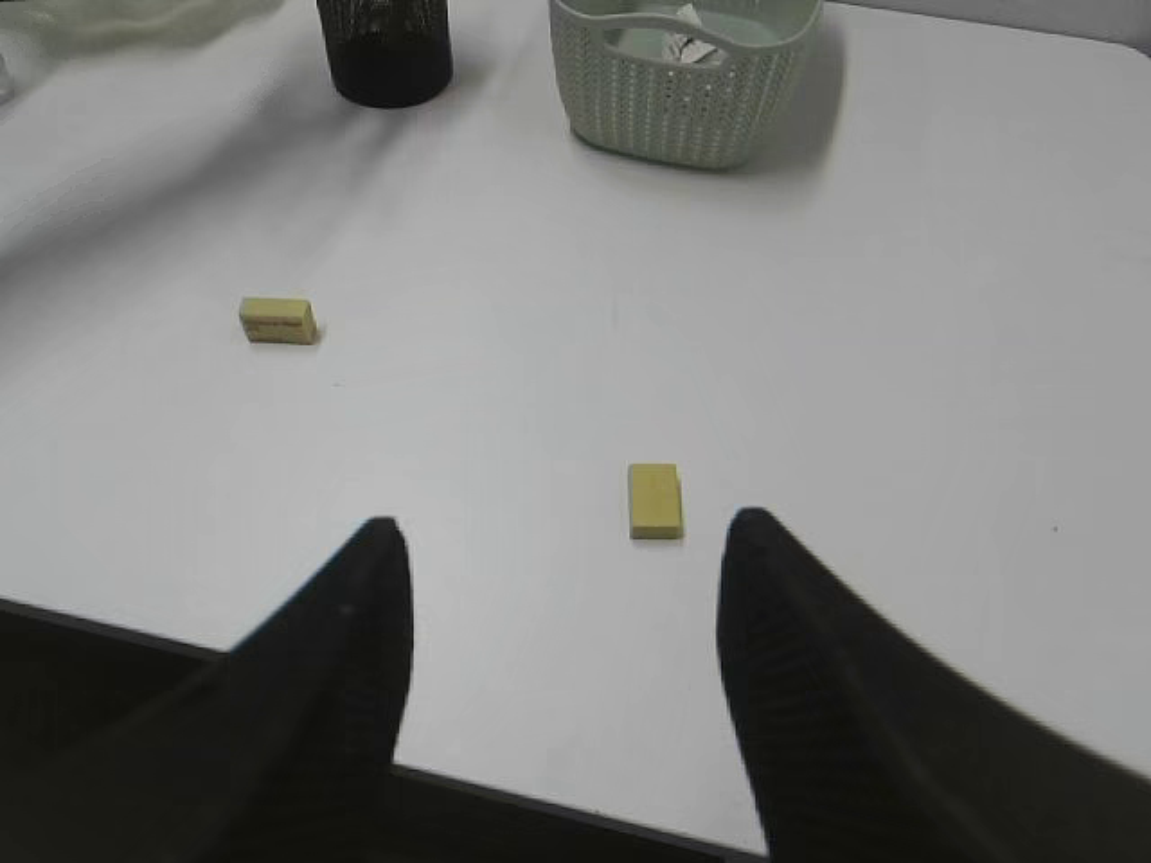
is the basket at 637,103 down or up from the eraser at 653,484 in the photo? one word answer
up
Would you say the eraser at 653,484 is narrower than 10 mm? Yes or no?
no
